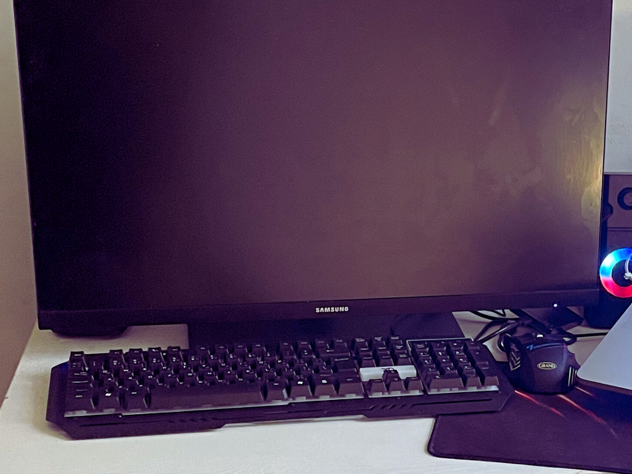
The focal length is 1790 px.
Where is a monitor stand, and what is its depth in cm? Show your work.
Pixel: (325, 328)
Endpoints: (187, 333), (455, 325)
Span in the image = sqrt((455 - 187)^2 + (333 - 325)^2) = 268 px
Physical span: about 25.3 cm
Depth = focal length * physical span / span in the image = 1790 * 25.3 / 268 = 169.0 cm
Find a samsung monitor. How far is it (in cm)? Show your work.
Pixel: (307, 140)
Endpoints: (26, 145), (604, 130)
Span in the image = sqrt((604 - 26)^2 + (145 - 130)^2) = 578 px
Physical span: about 52.0 cm
Depth = focal length * physical span / span in the image = 1790 * 52.0 / 578 = 161.0 cm
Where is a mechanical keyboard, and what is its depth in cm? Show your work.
Pixel: (269, 383)
Endpoints: (47, 399), (500, 372)
Span in the image = sqrt((500 - 47)^2 + (399 - 372)^2) = 454 px
Physical span: about 38.9 cm
Depth = focal length * physical span / span in the image = 1790 * 38.9 / 454 = 153.4 cm
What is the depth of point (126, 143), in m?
1.584
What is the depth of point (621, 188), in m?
1.740
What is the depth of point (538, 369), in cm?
157.7
